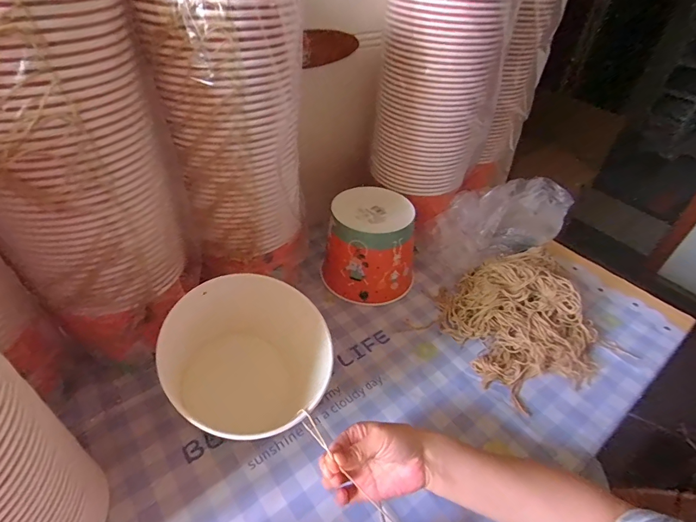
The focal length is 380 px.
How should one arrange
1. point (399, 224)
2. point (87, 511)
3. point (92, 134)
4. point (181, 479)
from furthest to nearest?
point (399, 224) > point (181, 479) > point (87, 511) > point (92, 134)

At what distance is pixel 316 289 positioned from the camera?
2.130 ft

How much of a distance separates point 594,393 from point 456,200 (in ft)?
1.157

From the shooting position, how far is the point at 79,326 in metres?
0.425

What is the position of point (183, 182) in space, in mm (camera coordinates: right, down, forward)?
(-180, -85, 421)

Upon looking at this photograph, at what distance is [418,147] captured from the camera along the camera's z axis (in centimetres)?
61.8

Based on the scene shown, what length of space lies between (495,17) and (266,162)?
1.173 ft

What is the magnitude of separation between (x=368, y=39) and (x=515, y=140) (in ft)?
1.062

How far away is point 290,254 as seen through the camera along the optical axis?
56.3 centimetres

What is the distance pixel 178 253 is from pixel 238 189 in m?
0.102

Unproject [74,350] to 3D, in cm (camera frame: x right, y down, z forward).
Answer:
(-34.2, 11.3, 48.1)

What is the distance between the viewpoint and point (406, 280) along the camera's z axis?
63.6cm

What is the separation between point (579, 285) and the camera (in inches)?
28.10

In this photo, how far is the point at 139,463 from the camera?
430 millimetres

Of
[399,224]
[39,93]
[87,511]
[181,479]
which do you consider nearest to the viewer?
[39,93]

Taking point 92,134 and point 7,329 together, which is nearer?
point 92,134

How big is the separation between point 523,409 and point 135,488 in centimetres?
47.3

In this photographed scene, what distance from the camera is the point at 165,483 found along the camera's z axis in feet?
1.365

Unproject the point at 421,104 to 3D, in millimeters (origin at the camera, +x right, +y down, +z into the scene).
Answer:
(110, -234, 573)

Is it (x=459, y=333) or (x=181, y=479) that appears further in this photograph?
(x=459, y=333)

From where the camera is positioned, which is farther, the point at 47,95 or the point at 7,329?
the point at 7,329

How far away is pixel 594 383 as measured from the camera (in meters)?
0.551

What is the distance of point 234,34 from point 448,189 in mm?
438
